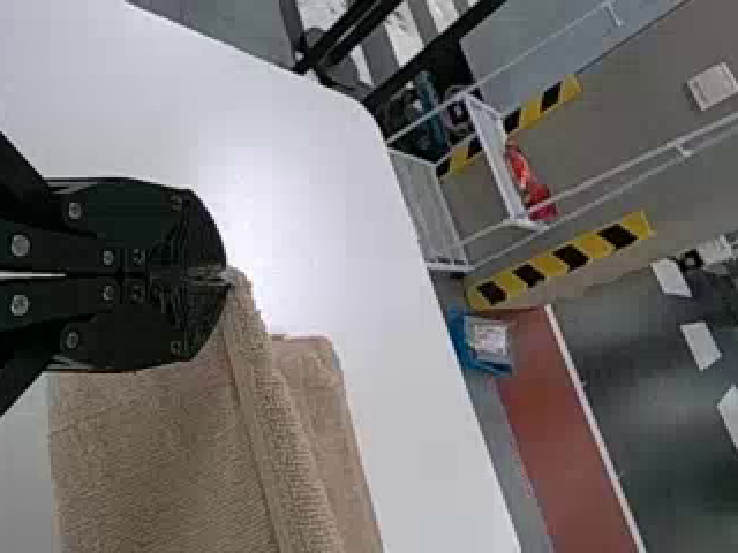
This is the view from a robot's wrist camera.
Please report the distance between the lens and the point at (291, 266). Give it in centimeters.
Maybe 39.2 centimeters.
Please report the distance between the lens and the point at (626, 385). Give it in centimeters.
Maybe 346.2 centimeters.
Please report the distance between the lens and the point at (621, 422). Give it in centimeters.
Maybe 312.8 centimeters.
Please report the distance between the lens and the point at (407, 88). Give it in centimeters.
Maybe 248.6 centimeters.
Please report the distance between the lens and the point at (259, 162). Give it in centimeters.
Maybe 41.2 centimeters.
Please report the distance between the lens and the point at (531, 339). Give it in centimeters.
Maybe 264.4 centimeters.
